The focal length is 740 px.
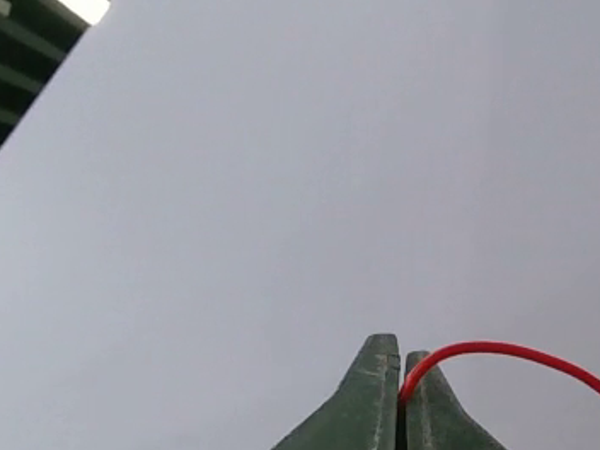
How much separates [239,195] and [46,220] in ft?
0.52

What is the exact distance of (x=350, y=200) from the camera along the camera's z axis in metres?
0.61

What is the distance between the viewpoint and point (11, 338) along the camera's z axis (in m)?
0.63

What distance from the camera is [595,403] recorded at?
1.914ft

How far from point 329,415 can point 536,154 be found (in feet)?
1.75

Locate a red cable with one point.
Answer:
(556, 362)

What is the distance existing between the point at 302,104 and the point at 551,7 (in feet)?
0.72

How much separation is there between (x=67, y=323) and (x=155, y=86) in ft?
0.68

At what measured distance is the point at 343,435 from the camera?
0.09m

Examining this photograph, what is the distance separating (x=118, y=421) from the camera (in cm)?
62.5

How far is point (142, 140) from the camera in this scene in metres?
0.63

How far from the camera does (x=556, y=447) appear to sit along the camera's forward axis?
23.09 inches

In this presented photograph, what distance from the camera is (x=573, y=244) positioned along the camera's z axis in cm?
58.9

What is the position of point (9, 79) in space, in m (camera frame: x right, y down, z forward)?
(-1.024, -0.517, 2.834)

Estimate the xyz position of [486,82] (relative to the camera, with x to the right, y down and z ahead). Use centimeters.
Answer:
(15.5, -11.8, 59.9)

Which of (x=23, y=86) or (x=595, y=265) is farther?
(x=23, y=86)
